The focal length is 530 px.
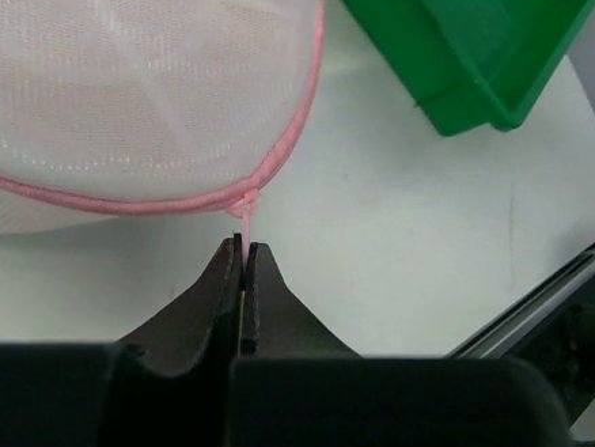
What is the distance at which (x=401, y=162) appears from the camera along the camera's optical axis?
398mm

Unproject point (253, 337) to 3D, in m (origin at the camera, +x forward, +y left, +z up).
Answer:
(0.083, 0.007, -0.018)

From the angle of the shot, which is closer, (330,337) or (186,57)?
(330,337)

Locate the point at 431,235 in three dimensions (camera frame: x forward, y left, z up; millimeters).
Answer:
(397, -98, -8)

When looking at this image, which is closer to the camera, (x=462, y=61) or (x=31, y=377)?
(x=31, y=377)

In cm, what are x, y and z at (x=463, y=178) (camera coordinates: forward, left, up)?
(43.8, -13.5, 3.7)

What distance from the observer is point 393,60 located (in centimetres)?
41.0

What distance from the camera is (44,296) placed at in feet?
0.774

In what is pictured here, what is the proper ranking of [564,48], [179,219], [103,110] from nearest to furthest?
1. [103,110]
2. [179,219]
3. [564,48]

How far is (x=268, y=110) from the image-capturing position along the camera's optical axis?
0.517 feet

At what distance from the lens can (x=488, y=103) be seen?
14.89 inches

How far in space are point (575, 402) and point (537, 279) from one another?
0.322 feet

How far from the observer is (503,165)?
47.5 centimetres

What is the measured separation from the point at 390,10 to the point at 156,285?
25.8cm

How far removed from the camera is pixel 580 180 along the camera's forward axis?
55.0 centimetres

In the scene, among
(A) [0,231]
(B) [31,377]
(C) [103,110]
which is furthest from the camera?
(A) [0,231]

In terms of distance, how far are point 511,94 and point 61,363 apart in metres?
0.449

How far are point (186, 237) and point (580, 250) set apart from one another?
402 millimetres

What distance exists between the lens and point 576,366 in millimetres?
436

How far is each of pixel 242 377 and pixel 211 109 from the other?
12.8cm

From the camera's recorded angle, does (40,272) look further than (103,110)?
Yes

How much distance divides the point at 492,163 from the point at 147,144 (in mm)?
385

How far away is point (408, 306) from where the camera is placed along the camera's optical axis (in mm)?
367
